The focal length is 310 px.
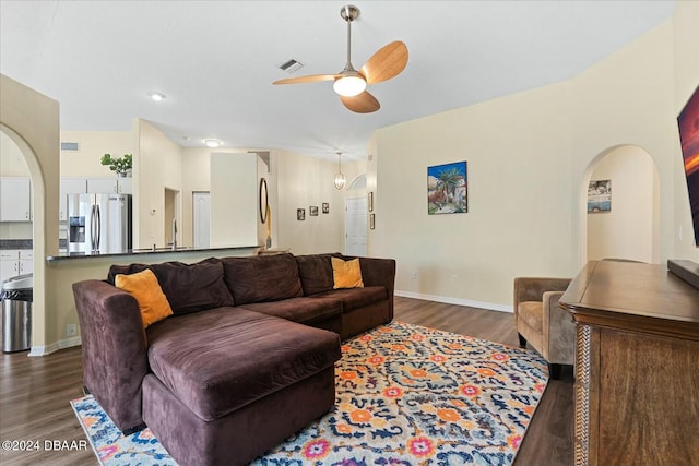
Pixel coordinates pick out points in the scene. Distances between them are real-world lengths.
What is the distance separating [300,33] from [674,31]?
123 inches

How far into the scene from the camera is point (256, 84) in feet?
12.3

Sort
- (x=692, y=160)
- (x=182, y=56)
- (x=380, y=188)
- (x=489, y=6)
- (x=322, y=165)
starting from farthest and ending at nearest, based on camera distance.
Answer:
(x=322, y=165)
(x=380, y=188)
(x=182, y=56)
(x=489, y=6)
(x=692, y=160)

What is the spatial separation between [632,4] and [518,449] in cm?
333

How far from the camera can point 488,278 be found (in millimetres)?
4355

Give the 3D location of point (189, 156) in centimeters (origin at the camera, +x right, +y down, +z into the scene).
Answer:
(-341, -163, 663)

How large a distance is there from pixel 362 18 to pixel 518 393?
3.08m

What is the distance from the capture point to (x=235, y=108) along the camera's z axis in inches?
177

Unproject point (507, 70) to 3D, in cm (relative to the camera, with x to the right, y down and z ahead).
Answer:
(176, -181, 347)

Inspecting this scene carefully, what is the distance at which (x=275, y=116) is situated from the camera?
15.8 ft

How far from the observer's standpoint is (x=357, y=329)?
10.6 feet

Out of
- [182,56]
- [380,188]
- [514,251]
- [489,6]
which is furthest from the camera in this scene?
[380,188]

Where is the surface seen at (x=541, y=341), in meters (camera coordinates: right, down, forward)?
(1.49, 0.84, 2.42)

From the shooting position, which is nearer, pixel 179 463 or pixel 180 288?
pixel 179 463

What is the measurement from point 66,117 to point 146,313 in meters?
4.60

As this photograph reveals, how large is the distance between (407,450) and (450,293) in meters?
3.35

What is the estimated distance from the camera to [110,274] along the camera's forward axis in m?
2.29

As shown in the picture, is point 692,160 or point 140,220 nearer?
point 692,160

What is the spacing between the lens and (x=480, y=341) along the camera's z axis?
3.11 meters

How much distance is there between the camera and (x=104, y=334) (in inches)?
70.1

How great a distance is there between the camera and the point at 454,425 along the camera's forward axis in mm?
1809

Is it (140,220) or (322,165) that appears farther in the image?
(322,165)

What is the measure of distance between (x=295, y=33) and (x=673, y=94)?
3280 mm
